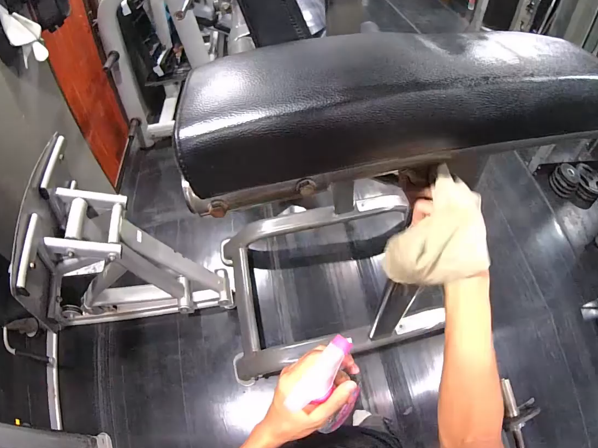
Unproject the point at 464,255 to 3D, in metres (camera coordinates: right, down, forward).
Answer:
(0.173, 0.035, 0.320)

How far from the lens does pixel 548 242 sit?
5.628ft

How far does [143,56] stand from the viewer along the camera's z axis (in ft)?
6.328

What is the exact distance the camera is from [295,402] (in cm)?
30.0

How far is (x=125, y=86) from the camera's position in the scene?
171.8 cm

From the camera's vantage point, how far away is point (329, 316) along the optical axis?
1.483 meters

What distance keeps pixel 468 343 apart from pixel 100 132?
7.095 feet

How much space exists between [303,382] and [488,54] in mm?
366

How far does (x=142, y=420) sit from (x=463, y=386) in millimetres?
1474

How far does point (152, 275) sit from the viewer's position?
1.229m

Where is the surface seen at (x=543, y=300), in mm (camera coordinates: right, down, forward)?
(1338, 448, 1466)

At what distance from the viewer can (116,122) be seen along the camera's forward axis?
1789 millimetres

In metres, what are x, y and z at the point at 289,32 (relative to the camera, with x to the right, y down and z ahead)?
(-0.018, -0.255, 0.396)

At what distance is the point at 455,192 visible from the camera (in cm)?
32.1

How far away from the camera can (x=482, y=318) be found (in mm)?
324

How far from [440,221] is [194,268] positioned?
107.9 centimetres

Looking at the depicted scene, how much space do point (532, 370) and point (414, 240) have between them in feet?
5.183
